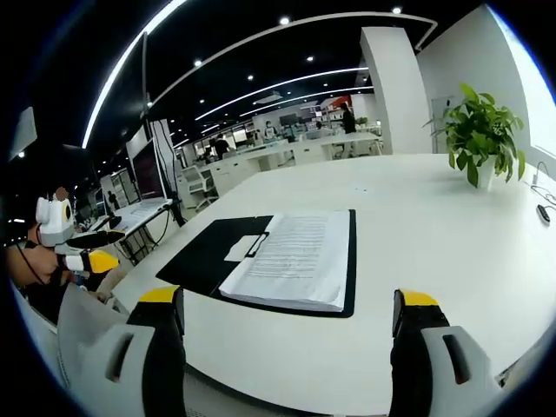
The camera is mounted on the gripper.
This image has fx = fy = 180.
The point at 211,82 sits 3337 mm from the camera.
Between the point at 393,126 and the point at 151,134, the more distant from the lens is the point at 393,126.
The direct distance between the point at 299,335 and the point at 151,134 works out to 867 mm.
The point at 299,335 lies at roughly 203 mm from the camera.
